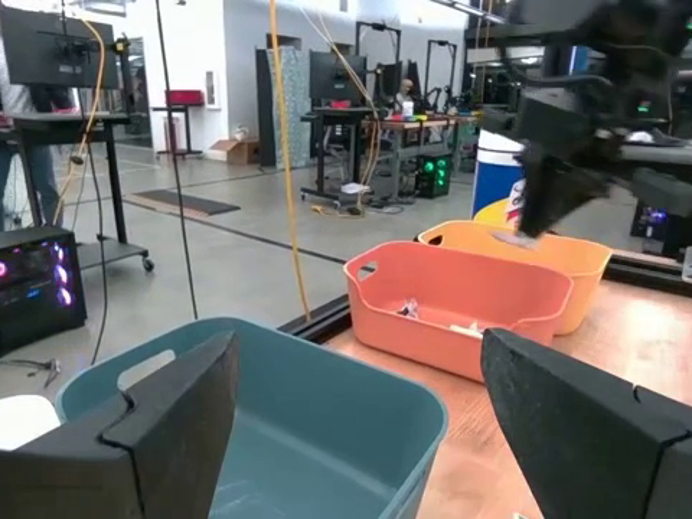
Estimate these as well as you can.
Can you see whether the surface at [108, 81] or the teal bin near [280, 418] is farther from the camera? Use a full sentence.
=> As for the surface at [108, 81] and the teal bin near [280, 418], the farther away is the surface at [108, 81].
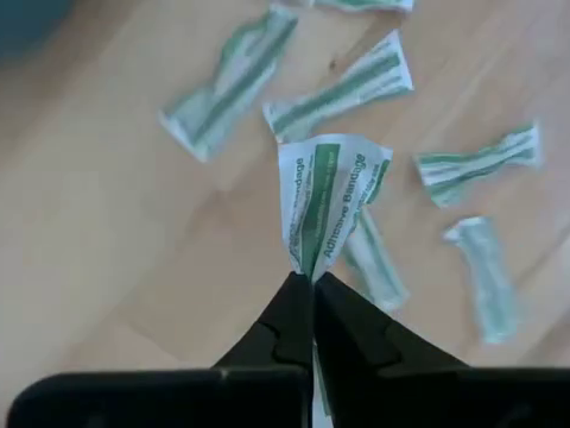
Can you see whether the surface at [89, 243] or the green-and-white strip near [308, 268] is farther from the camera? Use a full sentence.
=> As for the surface at [89, 243] and the green-and-white strip near [308, 268], the farther away is the surface at [89, 243].
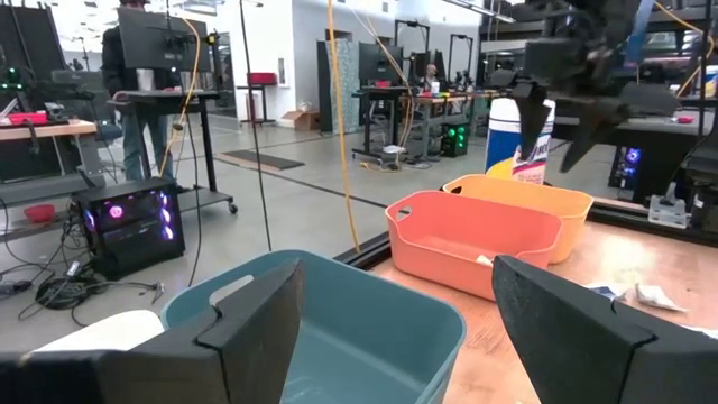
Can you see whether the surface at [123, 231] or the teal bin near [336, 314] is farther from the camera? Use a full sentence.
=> As for the surface at [123, 231] and the teal bin near [336, 314], the farther away is the surface at [123, 231].
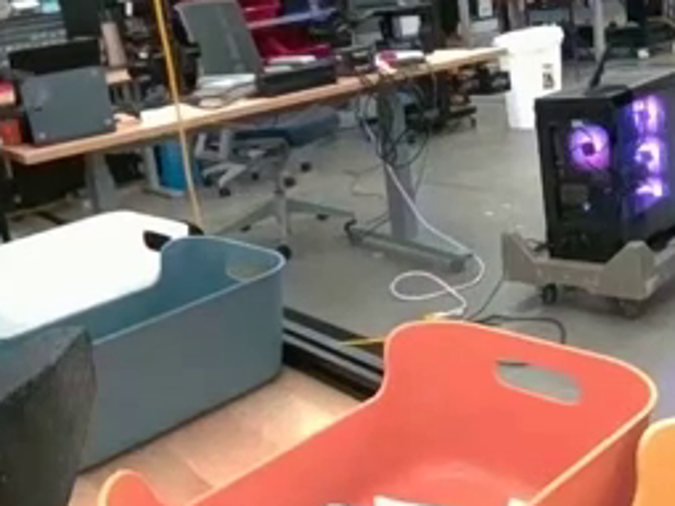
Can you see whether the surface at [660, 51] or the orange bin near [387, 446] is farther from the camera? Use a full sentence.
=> As for the surface at [660, 51] and the orange bin near [387, 446], the farther away is the surface at [660, 51].
